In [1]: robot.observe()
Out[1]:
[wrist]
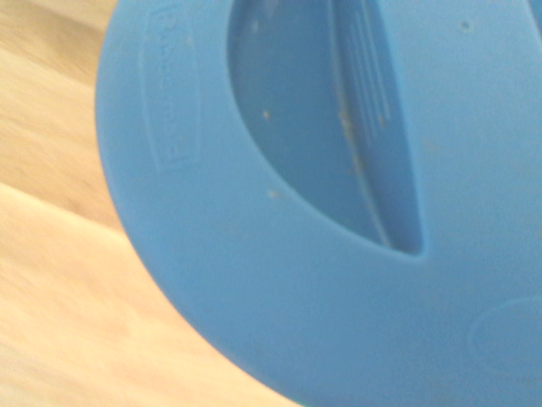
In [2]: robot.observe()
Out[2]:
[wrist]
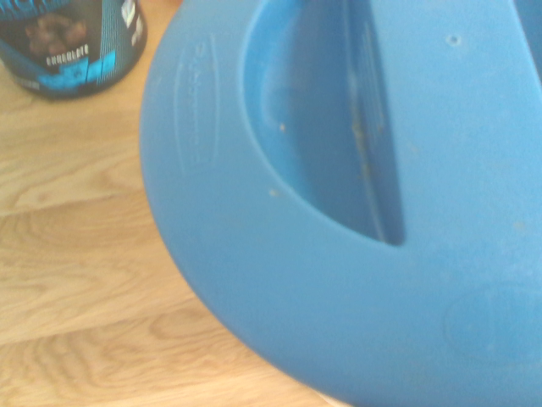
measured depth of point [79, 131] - 45 centimetres
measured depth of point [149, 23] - 49 centimetres
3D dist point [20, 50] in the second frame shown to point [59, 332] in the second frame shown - 22 centimetres
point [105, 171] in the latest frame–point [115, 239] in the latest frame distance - 6 centimetres
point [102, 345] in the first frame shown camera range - 37 centimetres
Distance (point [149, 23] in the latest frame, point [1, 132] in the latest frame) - 17 centimetres
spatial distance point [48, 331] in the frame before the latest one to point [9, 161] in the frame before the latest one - 13 centimetres
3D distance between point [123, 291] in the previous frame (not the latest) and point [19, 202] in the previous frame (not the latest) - 10 centimetres
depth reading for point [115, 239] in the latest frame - 40 centimetres
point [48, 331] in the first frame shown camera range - 38 centimetres
